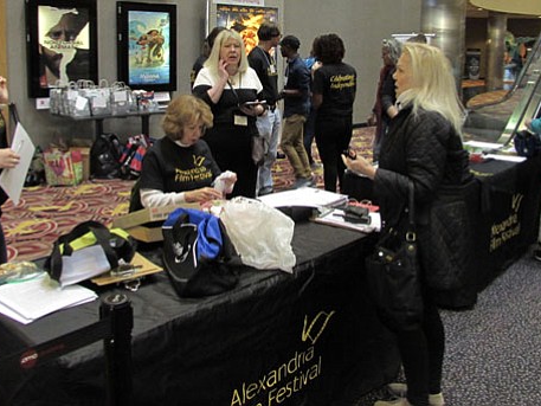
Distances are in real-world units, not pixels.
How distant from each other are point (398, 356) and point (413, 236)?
0.84 metres

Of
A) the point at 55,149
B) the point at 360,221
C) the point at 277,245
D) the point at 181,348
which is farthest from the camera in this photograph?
the point at 55,149

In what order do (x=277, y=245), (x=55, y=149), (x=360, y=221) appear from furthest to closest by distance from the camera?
1. (x=55, y=149)
2. (x=360, y=221)
3. (x=277, y=245)

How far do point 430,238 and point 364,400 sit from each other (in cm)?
80

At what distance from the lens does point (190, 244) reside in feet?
6.82

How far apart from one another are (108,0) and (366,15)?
5.56m

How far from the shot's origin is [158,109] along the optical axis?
312 inches

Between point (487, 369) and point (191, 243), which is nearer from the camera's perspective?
point (191, 243)

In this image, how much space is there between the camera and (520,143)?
487cm

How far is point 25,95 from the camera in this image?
730 cm

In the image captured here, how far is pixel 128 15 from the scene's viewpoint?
793cm

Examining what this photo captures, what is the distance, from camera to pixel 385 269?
2480mm

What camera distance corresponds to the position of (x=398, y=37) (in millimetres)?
10648

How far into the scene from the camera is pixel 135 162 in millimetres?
7497

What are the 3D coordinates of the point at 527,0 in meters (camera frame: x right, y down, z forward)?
(6.22, -4.90, 16.78)

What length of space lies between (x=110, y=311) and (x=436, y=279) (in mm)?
1364

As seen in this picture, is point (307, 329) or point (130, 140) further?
point (130, 140)

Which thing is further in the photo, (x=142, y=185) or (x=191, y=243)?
(x=142, y=185)

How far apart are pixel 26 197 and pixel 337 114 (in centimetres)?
303

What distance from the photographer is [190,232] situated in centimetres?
210

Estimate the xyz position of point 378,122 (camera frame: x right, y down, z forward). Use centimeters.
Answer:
(118, -88, 756)

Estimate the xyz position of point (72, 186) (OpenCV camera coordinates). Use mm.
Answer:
(-2027, -170, 7074)

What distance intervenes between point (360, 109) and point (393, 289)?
10.1m
